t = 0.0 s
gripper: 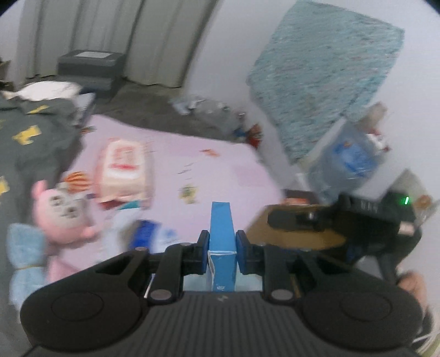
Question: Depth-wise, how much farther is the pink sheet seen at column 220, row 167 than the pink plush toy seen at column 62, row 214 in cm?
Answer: 36.8 centimeters

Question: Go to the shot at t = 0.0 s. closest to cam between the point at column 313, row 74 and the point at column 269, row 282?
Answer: the point at column 269, row 282

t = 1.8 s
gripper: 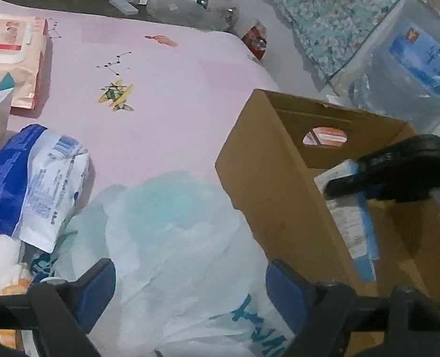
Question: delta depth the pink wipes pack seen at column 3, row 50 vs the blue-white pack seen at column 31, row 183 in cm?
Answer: 8.3 centimeters

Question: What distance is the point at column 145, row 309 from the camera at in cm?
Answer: 17.4 centimeters

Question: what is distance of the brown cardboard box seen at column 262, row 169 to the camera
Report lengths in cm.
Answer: 32.1 centimeters

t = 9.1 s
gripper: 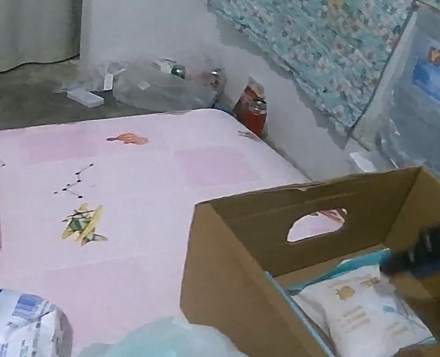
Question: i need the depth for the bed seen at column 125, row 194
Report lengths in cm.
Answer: 49.9 centimeters

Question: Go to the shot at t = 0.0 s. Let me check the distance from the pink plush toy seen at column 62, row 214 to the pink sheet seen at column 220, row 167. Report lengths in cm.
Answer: 44.6 centimeters

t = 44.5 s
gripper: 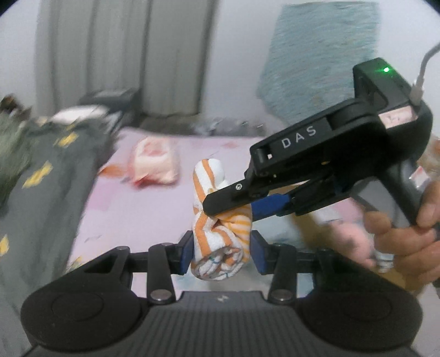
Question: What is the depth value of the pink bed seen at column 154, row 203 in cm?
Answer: 41.9 centimeters

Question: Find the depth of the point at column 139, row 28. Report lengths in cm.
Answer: 161.5 centimeters

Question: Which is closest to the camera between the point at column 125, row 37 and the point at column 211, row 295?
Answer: the point at column 211, row 295

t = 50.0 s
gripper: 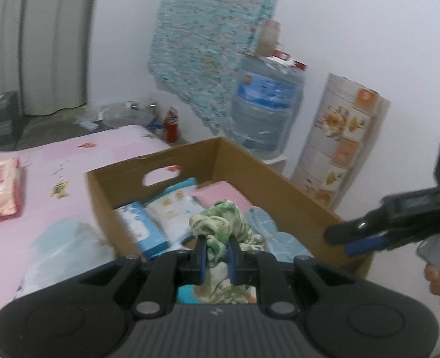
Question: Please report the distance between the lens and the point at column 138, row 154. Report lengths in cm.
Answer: 58.5 centimeters

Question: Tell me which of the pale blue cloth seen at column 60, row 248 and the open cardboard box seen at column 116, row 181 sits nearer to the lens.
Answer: the pale blue cloth

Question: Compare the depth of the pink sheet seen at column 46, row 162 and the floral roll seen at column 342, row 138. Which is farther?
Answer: the floral roll

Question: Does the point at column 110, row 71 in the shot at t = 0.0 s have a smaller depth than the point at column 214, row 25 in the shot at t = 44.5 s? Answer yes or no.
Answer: yes

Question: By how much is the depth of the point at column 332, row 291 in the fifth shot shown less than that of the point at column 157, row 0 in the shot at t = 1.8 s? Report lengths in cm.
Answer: 162.8 centimeters

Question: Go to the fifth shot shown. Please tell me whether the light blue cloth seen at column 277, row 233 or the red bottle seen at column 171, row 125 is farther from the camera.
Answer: the red bottle

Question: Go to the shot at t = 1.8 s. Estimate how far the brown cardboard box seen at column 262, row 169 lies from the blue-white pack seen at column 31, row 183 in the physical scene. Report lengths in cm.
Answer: 20.0 centimeters

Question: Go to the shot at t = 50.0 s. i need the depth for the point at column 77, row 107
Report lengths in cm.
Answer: 189.8 centimeters

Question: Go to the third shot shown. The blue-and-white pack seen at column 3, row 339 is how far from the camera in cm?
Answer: 25.6 centimeters

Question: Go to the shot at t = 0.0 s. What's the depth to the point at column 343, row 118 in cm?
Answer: 99.1 centimeters

